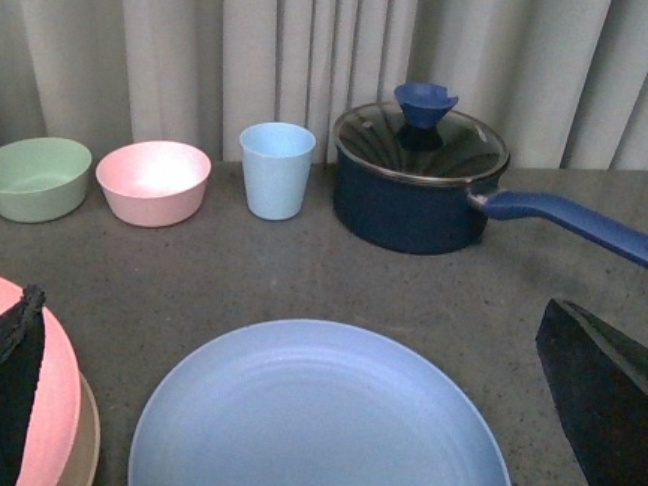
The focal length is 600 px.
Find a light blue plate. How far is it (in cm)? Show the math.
Location: (292, 425)
Edge pixels: (138, 426), (487, 426)
Span in the image = 487 - 138 = 349 px
Real span: about 21.7 cm
Depth = focal length * real span / span in the image = 600 * 21.7 / 349 = 37.3 cm
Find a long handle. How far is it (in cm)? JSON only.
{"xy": [645, 250], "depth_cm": 42.1}
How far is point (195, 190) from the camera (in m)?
0.592
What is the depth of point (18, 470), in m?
0.089
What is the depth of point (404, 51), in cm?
64.2
